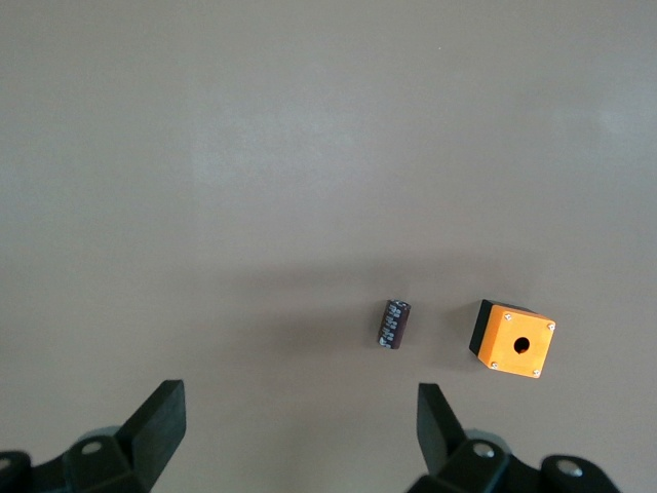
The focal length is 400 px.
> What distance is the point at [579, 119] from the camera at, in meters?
approx. 0.531m
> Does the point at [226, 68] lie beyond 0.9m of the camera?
no
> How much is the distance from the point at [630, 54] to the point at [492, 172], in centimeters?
approx. 23.8cm
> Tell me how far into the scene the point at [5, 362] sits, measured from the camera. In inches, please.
approx. 21.0in
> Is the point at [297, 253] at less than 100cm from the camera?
yes
